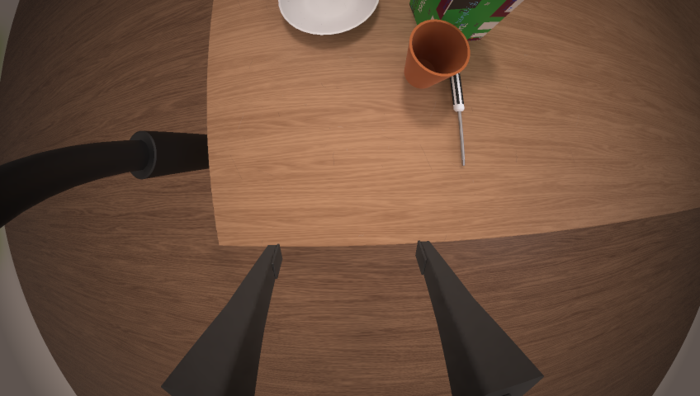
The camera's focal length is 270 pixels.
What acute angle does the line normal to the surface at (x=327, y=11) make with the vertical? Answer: 0 deg
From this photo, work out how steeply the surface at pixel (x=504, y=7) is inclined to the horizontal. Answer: 90 deg
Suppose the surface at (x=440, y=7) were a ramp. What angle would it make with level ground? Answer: 90 deg
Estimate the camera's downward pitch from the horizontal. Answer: 80 deg
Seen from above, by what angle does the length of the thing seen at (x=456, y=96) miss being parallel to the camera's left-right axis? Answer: 85 deg
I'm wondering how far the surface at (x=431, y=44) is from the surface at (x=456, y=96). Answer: 9 cm
